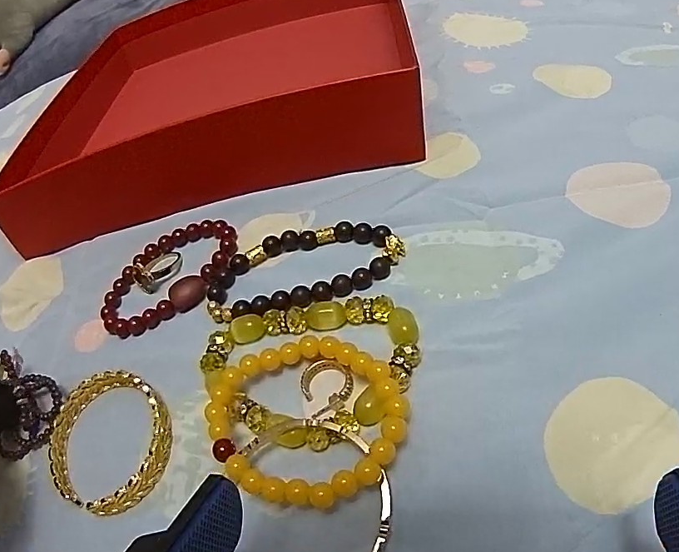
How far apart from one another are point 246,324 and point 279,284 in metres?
0.024

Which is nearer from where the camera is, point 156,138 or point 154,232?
point 156,138

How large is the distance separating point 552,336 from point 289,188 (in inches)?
5.55

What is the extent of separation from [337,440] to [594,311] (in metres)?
0.098

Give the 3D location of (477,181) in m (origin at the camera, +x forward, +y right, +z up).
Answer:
(0.219, 0.059, 0.043)

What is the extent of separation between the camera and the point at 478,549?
0.123 m

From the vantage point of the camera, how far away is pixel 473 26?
332mm

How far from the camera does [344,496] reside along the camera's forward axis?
0.143m

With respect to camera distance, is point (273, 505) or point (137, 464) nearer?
point (273, 505)

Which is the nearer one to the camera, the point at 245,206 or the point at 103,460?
the point at 103,460

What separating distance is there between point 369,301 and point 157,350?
0.089 m

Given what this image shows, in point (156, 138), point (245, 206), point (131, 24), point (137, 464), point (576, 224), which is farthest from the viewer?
point (131, 24)

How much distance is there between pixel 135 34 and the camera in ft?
1.308

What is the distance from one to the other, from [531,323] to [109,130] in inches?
13.01

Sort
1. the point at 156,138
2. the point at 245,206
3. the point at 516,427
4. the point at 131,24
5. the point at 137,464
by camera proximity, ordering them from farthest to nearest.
the point at 131,24
the point at 245,206
the point at 156,138
the point at 137,464
the point at 516,427

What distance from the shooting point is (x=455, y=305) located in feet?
0.585

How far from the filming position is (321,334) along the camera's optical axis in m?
0.186

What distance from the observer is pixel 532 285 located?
17.6 centimetres

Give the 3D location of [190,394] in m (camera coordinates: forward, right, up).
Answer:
(0.182, -0.056, -0.042)

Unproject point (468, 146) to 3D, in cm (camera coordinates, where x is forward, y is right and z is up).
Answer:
(23.7, 6.0, 6.3)

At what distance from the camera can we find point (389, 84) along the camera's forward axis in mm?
207

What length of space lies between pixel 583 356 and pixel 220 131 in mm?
175

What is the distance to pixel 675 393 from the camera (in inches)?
5.33
